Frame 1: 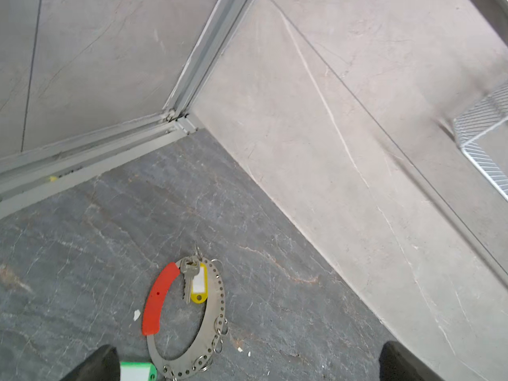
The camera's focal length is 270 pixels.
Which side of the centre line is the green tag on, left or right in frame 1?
left
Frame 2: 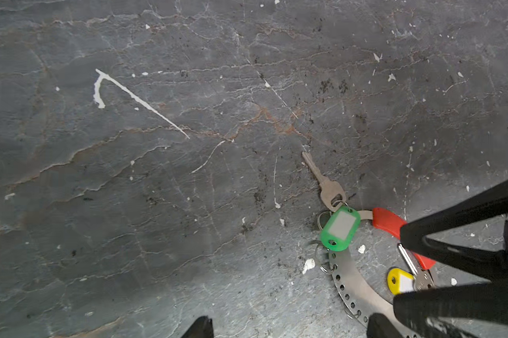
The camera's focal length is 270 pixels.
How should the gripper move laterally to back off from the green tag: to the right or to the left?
left
